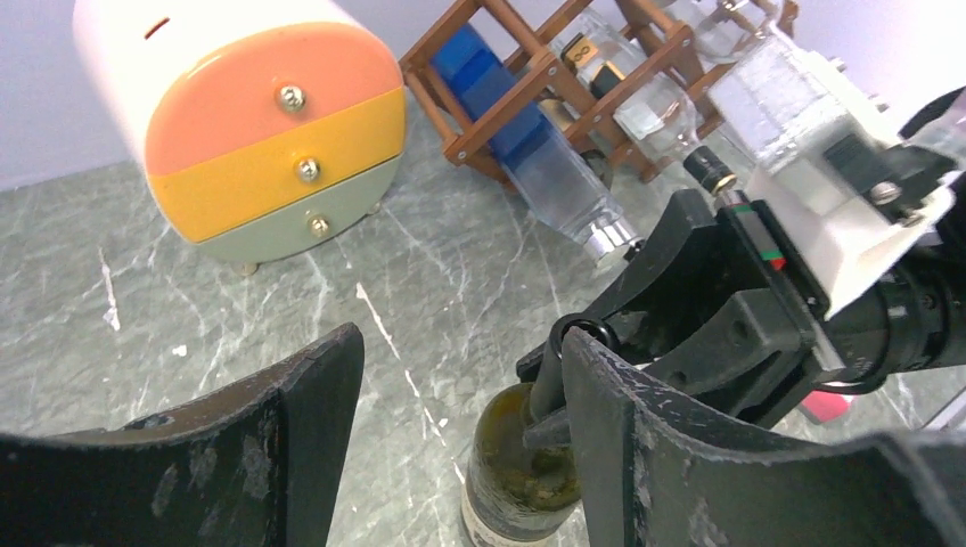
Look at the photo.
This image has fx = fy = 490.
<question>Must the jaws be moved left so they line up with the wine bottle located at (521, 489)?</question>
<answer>no</answer>
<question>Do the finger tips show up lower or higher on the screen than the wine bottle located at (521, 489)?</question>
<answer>higher</answer>
